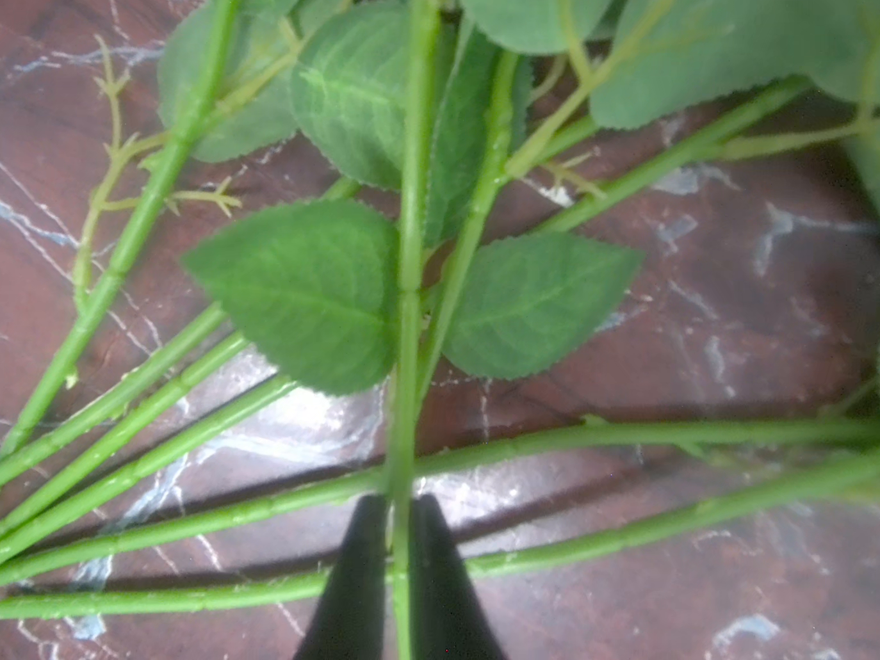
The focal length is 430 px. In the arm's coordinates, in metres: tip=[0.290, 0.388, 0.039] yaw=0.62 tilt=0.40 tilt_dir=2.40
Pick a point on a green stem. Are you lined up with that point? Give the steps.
Green stem: pixel (765, 431)
Going straight down, the gripper lands at: (404, 457)
Offset right in the picture ≈ 0.090 m
Offset up in the picture ≈ 0.012 m
Picture right, in the arm's axes = (cos(yaw), sin(yaw)) = (cos(0.62), sin(0.62)) = (0.814, 0.581)
Picture up, in the arm's axes = (-sin(yaw), cos(yaw)) = (-0.581, 0.814)
Move = offset right × picture right + offset up × picture up = 0.090 × (0.814, 0.581) + 0.012 × (-0.581, 0.814) = (0.066, 0.062) m
New position = tip + move = (0.290, 0.388) + (0.066, 0.062) = (0.356, 0.450) m
Distance to move = √(0.066² + 0.062²) = 0.091 m
Lined up (within 0.02 m)? 0.091 ≥ 0.02, so no
